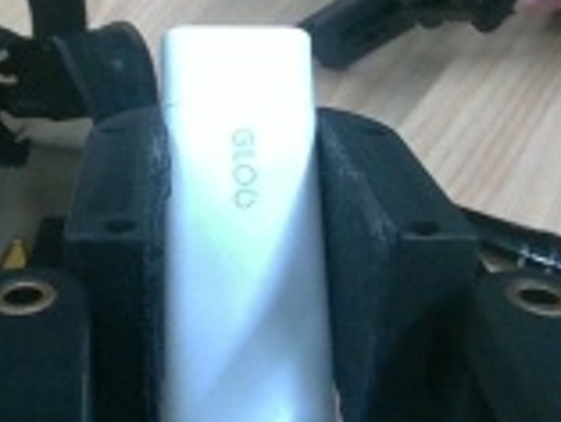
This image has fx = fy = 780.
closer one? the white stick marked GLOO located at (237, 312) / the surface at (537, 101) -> The white stick marked GLOO located at (237, 312) is closer.
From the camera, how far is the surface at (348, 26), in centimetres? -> Roughly 27.4 cm from the viewpoint.
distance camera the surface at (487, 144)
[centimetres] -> 28.4 cm, roughly.
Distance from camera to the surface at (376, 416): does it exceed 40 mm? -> yes
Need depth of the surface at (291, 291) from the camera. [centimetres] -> Its depth is about 9.6 cm.
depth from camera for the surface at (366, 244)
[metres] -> Estimated at 0.085 m.
